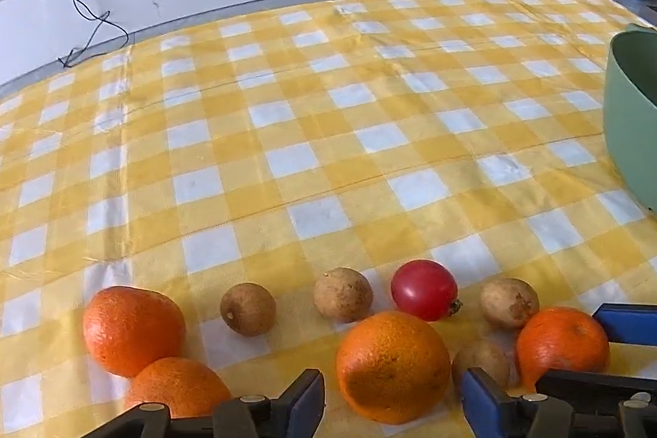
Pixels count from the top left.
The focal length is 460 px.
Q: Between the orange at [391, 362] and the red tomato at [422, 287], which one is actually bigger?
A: orange
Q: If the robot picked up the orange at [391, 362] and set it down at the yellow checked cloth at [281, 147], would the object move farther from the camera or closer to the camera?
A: farther
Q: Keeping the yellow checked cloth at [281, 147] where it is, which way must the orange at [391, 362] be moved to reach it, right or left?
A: left
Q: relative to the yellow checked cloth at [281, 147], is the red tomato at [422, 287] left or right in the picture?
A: right
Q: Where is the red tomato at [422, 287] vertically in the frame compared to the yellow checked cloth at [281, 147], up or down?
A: down
